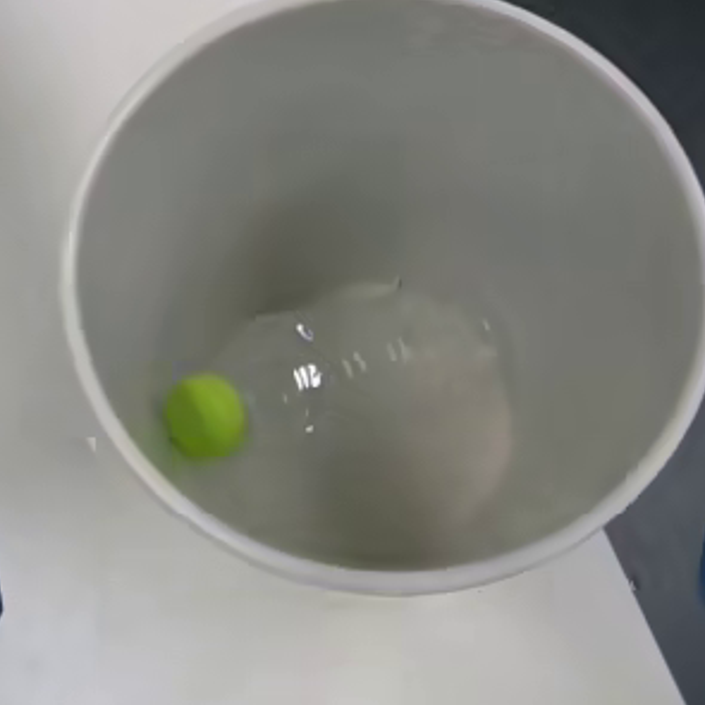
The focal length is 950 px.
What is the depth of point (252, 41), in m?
0.33
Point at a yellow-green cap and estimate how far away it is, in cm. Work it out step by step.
Position in the image: (197, 414)
Opposite edges: (204, 374), (204, 457)
Size in pixels = 457 - 374 = 83 px
Actual size ≈ 3.0 cm
Distance from the camera = focal length × actual size / size in pixels = 950 × 3.0 / 83 = 34.3 cm
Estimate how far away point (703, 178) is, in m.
1.42
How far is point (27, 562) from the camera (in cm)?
47.9
